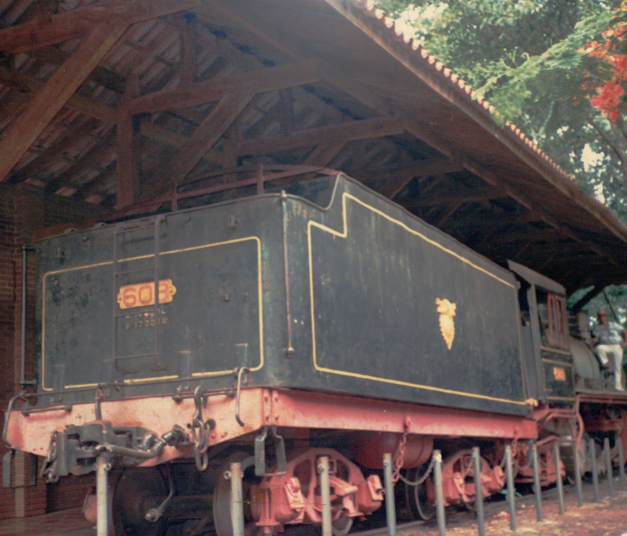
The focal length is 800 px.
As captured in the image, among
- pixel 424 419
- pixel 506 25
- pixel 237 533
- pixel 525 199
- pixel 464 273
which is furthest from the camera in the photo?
pixel 506 25

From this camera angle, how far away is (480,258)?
347 inches

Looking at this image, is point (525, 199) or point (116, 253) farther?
point (525, 199)

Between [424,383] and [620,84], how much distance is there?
3.06 meters

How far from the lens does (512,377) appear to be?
30.2 ft

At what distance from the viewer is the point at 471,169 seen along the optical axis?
9.22 m

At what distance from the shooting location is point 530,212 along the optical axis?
37.2 feet

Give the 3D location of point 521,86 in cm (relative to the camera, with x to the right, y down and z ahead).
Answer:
(311, -270, 1194)

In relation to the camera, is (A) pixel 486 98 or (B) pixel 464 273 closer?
(B) pixel 464 273

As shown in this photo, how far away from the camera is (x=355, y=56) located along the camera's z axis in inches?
247

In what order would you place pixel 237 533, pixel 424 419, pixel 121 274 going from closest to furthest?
pixel 237 533
pixel 121 274
pixel 424 419

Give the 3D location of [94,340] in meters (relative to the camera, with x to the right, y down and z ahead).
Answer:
(-1.63, 0.54, 5.97)

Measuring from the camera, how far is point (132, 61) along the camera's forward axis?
26.6 ft

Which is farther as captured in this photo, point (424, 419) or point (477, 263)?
point (477, 263)

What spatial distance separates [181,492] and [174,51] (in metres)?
4.55

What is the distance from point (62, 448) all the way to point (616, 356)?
36.1 ft

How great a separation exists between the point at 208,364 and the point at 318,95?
4314 millimetres

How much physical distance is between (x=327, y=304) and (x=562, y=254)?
9783 millimetres

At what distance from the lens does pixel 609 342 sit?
13.7 meters

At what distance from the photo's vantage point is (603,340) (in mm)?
13773

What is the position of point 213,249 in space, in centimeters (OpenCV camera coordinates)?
(-69, -13, 555)

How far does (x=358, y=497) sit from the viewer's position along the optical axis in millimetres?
6398

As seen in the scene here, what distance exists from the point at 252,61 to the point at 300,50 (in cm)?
203
